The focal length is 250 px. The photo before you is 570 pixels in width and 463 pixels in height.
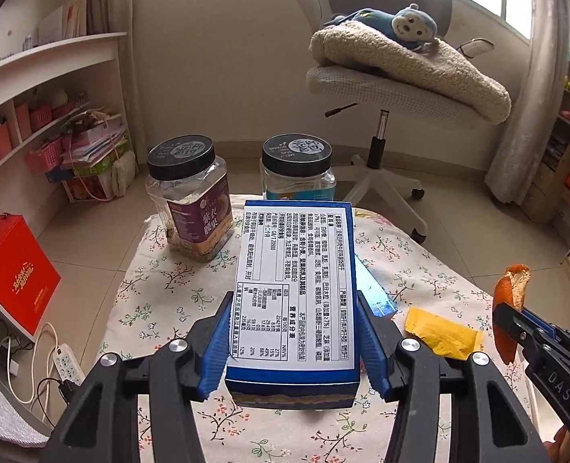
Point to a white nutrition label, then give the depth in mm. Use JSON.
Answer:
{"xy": [296, 288], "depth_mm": 106}

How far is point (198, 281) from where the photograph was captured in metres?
0.335

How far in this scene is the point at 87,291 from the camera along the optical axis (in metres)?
0.600

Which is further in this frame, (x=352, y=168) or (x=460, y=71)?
(x=352, y=168)

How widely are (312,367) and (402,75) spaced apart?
1.980 ft

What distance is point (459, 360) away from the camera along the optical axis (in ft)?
0.209

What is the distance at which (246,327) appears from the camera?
98 millimetres

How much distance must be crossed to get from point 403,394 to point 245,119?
120.8cm

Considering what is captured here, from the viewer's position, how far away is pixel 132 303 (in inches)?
11.94

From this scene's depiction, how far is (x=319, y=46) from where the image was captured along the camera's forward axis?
470 mm

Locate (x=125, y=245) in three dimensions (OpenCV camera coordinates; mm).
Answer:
(-576, 46, 762)

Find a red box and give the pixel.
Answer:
(15, 276)

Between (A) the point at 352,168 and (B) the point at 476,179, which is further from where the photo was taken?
(B) the point at 476,179

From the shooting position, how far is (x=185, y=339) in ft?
0.260

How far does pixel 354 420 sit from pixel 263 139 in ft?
3.857

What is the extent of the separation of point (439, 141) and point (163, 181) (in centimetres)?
136.8

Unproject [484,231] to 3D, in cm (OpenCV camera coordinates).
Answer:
(90.8, -0.4, 86.9)

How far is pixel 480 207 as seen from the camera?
1.009 m

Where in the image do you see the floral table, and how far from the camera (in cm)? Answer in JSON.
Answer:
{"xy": [171, 292], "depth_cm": 32.0}

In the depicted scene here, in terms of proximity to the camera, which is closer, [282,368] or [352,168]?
[282,368]
